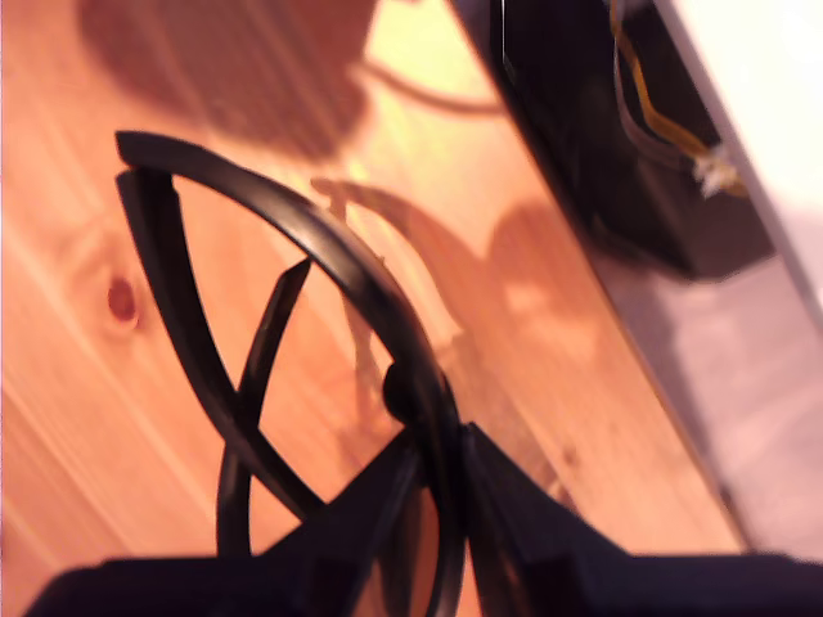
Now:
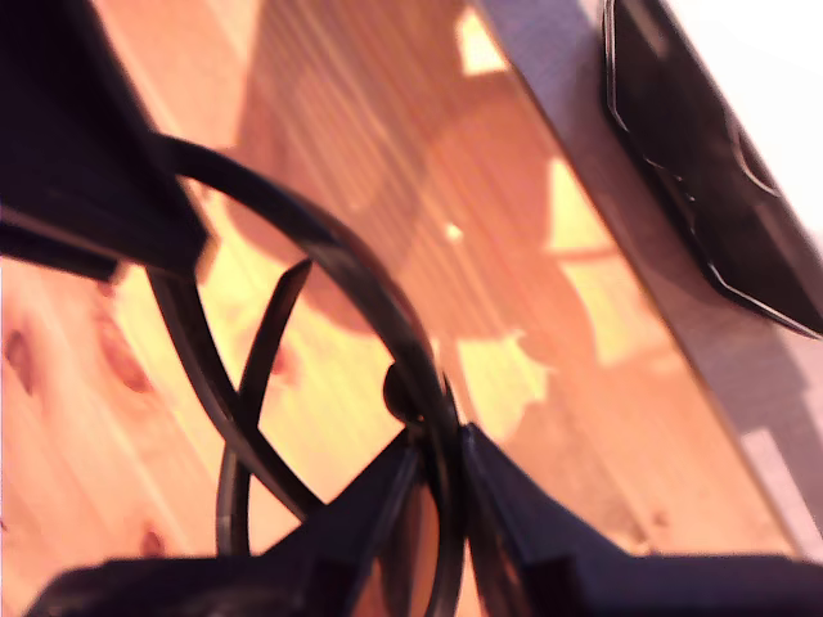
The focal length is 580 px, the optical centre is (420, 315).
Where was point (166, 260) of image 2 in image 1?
moved
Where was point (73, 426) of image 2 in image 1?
out of view
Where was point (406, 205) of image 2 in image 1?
[283, 101]
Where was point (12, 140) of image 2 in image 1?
moved
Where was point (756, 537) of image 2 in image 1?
[668, 470]
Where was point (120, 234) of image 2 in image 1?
moved
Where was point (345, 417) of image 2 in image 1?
hidden
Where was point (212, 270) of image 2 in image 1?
[32, 187]
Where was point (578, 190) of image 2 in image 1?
[488, 86]
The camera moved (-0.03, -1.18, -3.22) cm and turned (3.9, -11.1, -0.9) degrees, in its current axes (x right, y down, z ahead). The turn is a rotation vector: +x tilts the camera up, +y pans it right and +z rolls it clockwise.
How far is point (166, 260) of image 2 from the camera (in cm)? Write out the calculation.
Same point in image 1: it moved, so can't triangulate
Depth by eye: about 10.1 cm
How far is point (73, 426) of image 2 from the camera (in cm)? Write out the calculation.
Same point in image 1: out of view, so can't triangulate
Depth by eye: about 33.0 cm
